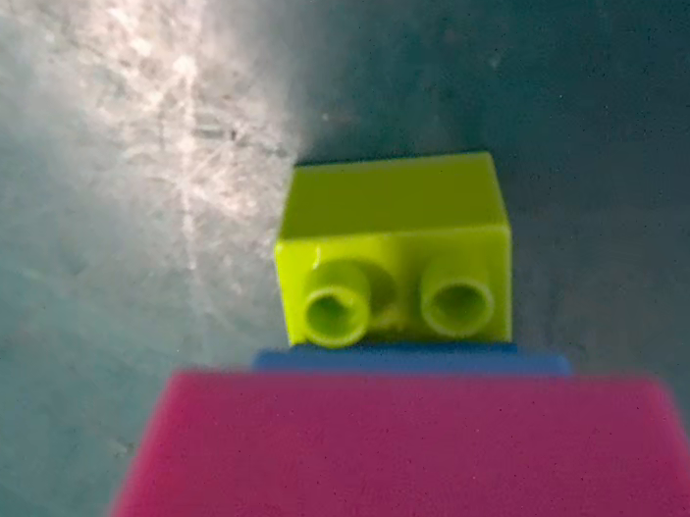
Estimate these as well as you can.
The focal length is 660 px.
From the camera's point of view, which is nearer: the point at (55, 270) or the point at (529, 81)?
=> point at (529, 81)
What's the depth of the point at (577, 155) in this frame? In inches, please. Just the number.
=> 4.0
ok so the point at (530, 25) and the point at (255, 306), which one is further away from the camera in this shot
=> point at (255, 306)
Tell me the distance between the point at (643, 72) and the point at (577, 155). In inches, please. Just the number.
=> 0.6
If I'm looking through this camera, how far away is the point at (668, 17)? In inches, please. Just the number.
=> 3.5
